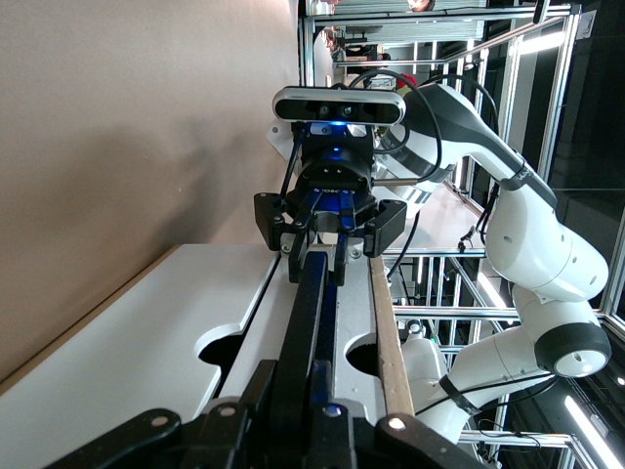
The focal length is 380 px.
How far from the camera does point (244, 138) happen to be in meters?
0.637

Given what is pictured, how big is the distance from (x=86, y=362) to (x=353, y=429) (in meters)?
0.161

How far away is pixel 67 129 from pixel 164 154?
126mm

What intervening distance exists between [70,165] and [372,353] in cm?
22.3

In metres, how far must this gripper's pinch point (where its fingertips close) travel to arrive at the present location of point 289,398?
0.029

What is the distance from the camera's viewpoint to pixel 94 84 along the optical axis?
0.260 meters

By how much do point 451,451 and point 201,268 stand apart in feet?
0.833

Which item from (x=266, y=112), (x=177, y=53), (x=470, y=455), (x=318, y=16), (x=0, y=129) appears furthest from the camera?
(x=318, y=16)

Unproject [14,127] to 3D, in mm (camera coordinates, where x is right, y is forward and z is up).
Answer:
(-159, 198, 59)

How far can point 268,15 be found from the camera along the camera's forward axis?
31.96 inches

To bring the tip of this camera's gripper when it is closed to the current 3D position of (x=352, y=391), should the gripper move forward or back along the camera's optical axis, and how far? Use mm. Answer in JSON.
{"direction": "forward", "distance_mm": 20}

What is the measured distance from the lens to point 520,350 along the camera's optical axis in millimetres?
607

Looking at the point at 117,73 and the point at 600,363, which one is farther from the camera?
the point at 600,363

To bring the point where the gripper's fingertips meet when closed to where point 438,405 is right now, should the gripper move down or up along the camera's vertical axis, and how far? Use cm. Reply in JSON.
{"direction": "down", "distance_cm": 25.2}

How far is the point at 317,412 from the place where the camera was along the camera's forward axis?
116 millimetres

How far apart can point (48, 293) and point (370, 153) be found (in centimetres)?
27.3

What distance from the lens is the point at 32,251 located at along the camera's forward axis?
20.9cm

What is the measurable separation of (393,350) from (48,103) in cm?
24.5

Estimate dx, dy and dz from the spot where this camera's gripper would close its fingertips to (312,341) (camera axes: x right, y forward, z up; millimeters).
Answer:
(9, 4, 17)

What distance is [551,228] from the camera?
49.5cm

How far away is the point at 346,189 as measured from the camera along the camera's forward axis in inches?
13.35

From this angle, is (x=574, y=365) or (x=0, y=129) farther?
(x=574, y=365)

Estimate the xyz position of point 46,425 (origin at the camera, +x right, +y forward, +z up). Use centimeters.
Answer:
(-11.7, 16.3, -8.1)

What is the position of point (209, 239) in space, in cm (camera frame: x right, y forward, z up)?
(-13.4, 47.7, -0.1)

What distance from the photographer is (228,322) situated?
23.4 cm

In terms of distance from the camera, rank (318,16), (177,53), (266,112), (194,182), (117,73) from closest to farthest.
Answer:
1. (117,73)
2. (177,53)
3. (194,182)
4. (266,112)
5. (318,16)
